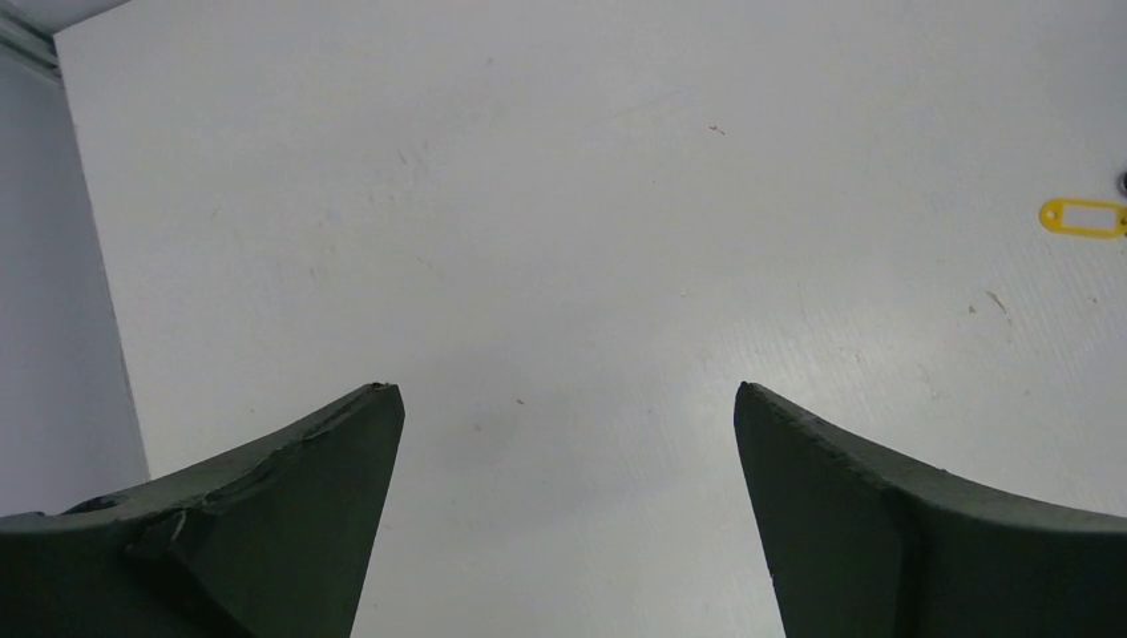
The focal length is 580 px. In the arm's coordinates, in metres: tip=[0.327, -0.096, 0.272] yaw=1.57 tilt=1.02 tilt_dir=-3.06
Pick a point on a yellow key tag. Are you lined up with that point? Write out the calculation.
Yellow key tag: at (1082, 218)
Spot straight below the gripper: (617, 401)
Offset right in the picture: about 0.289 m
Offset up in the picture: about 0.112 m
Picture right, in the arm's axes = (cos(yaw), sin(yaw)) = (cos(1.57), sin(1.57)) = (0.001, 1.000)
Picture up, in the arm's axes = (-sin(yaw), cos(yaw)) = (-1.000, 0.001)
Move = offset right * picture right + offset up * picture up = 0.289 * (0.001, 1.000) + 0.112 * (-1.000, 0.001) = (-0.112, 0.289) m
Target = tip + move = (0.327, -0.096) + (-0.112, 0.289) = (0.215, 0.193) m
Length of the move = sqrt((-0.112)^2 + 0.289^2) = 0.310 m
Lined up (within 0.02 m)? 0.310 >= 0.02, so no
